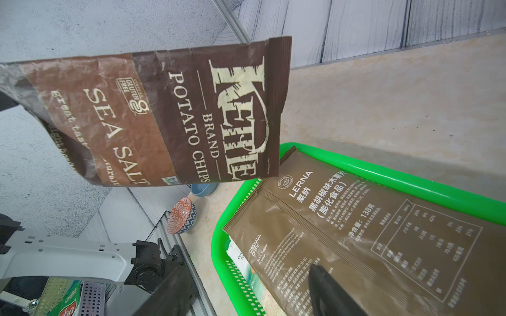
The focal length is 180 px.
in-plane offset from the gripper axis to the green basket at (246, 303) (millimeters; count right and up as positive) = -5, -191
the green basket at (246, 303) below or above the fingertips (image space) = below
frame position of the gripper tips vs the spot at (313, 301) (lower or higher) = higher
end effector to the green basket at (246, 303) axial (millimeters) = 86
